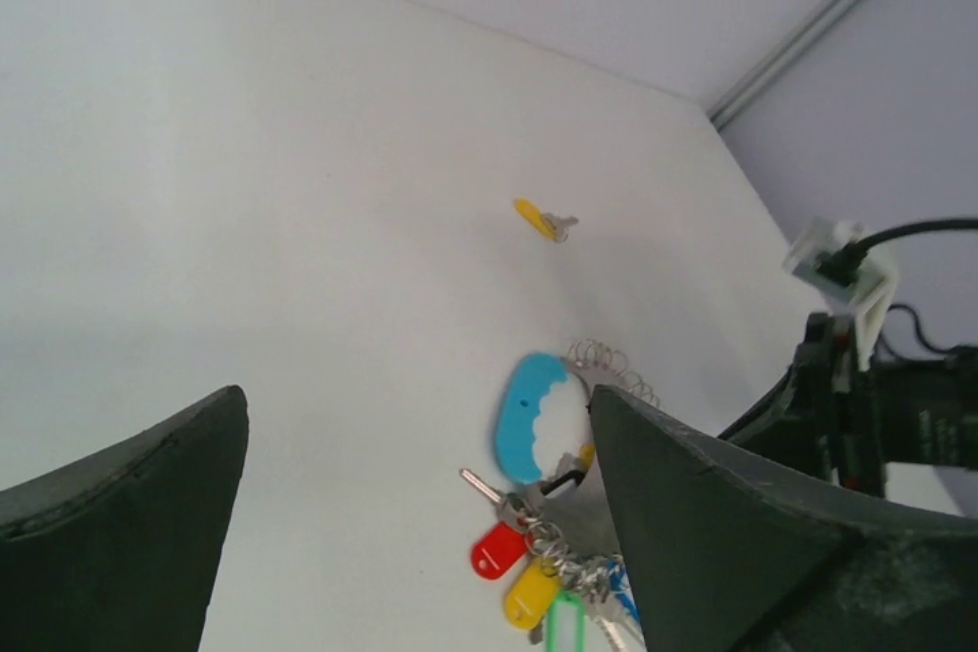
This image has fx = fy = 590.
- what's the forward distance to the yellow-tagged key located at 529,601 from the fingertips along the gripper's axis
(in metres)
- 0.010 m
- how much left or right till im lined up with the yellow-tagged key located at 529,601
(in metres)
- 0.060 m right
